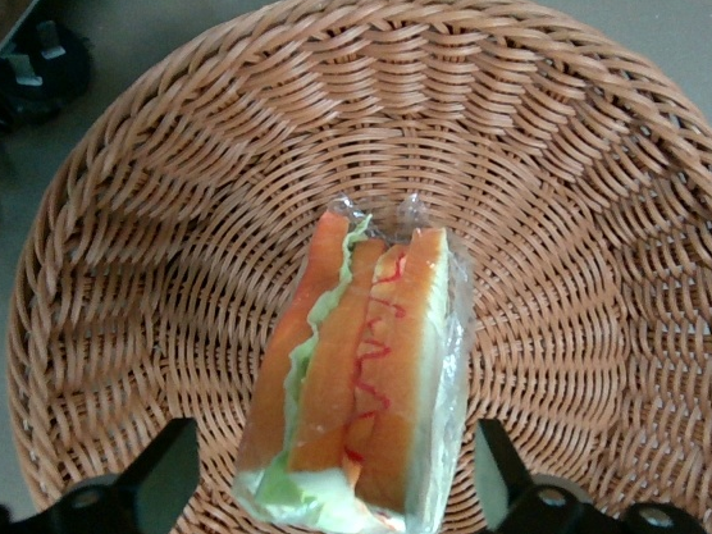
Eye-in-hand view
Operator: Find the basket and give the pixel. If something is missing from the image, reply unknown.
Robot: <630, 281>
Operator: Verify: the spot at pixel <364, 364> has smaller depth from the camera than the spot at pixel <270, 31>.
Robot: Yes.
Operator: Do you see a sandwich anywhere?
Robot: Yes.
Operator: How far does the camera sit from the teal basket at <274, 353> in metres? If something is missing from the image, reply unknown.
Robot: unknown
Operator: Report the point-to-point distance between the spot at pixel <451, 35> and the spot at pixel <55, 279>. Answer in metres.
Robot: 0.165
